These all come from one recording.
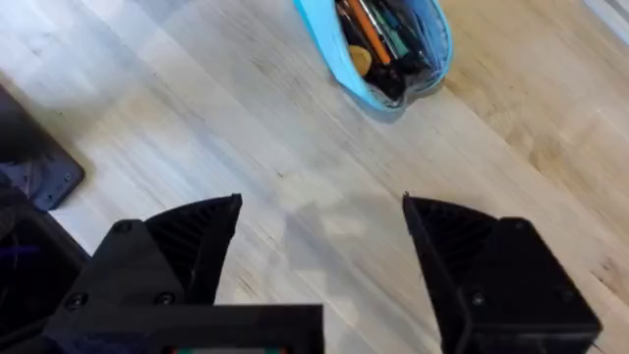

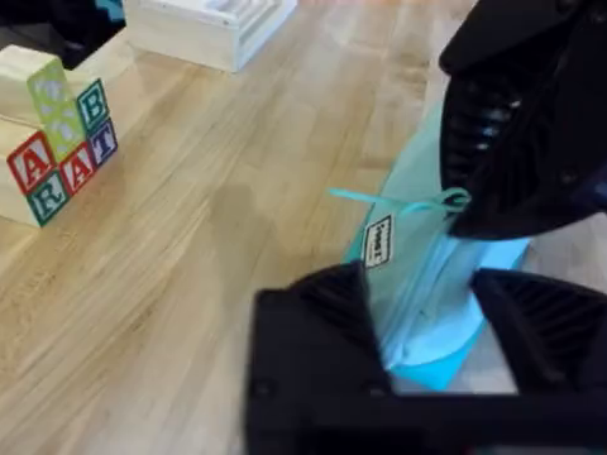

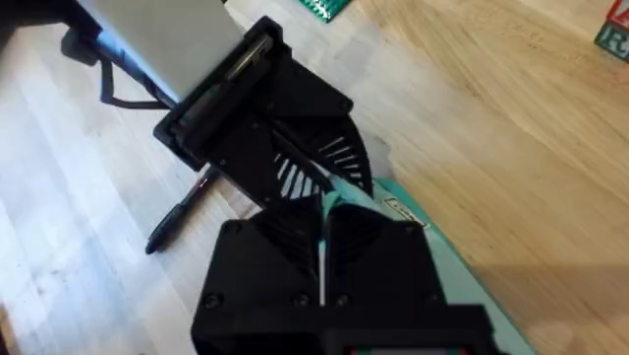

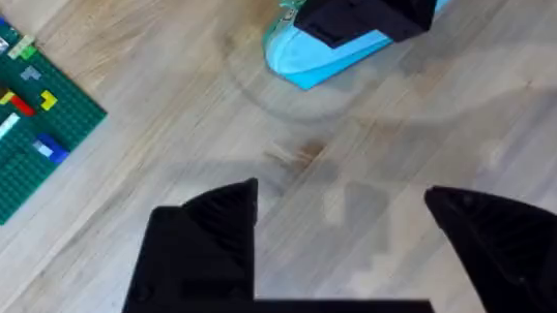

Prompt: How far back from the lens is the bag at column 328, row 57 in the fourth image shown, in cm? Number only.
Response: 38.0

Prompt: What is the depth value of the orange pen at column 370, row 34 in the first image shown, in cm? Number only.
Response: 39.0

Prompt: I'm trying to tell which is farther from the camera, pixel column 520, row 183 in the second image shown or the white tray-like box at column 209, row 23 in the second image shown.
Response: white tray-like box at column 209, row 23 in the second image shown

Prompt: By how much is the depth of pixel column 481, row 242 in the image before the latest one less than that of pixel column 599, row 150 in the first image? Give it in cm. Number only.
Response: 13.4

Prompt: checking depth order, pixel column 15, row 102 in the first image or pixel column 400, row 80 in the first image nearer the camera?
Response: pixel column 400, row 80 in the first image

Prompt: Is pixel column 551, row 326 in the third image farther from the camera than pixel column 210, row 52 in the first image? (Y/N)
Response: N

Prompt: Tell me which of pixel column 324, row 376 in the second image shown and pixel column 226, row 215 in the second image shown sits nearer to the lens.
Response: pixel column 324, row 376 in the second image shown

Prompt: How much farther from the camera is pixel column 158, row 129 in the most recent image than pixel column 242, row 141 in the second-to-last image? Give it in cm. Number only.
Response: 18.3

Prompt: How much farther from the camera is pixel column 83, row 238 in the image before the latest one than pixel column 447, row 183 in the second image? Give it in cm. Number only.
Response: 20.5

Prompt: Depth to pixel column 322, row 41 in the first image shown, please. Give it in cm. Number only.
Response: 39.0

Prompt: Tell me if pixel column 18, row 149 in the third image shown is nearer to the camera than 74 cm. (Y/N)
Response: Y

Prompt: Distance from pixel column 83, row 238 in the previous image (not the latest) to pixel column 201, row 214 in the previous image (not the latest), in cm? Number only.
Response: 15.1

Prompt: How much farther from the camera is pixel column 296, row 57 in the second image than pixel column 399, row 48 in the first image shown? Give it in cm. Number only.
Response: 7.6

